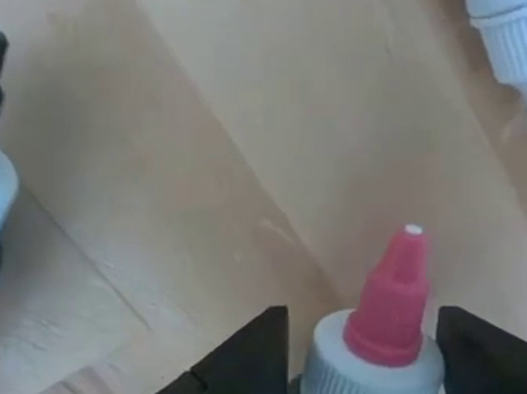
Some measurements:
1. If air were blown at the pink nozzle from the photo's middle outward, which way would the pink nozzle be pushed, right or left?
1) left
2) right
2) right
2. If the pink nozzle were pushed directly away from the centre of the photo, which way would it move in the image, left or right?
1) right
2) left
1) right
